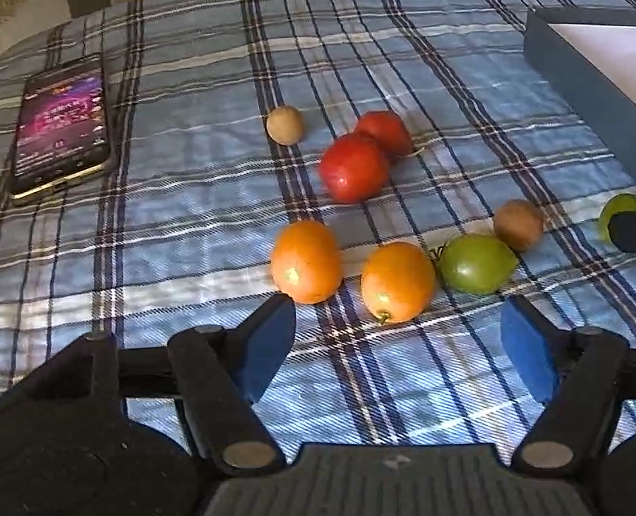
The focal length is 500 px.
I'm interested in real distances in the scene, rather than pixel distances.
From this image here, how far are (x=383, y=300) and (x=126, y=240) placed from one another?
139 millimetres

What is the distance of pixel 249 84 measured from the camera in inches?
13.31

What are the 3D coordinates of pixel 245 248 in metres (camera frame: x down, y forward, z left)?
(-0.004, 0.245, 0.035)

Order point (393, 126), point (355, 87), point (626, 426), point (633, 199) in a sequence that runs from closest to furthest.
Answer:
1. point (626, 426)
2. point (633, 199)
3. point (393, 126)
4. point (355, 87)

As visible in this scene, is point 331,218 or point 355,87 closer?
point 331,218

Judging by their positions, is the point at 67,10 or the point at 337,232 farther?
the point at 67,10

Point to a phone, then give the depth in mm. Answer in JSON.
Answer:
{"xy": [60, 122], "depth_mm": 316}

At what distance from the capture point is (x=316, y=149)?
289 millimetres

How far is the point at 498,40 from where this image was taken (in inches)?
14.51

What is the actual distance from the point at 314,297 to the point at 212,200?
91 mm

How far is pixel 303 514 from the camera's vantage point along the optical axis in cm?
5.5

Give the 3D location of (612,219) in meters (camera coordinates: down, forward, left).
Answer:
(-0.015, 0.202, -0.133)

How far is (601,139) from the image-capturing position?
0.277m

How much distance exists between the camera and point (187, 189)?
27.4 cm

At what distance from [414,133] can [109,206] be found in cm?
18.5

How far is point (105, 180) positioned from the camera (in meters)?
0.284

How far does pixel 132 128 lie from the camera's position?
0.316m
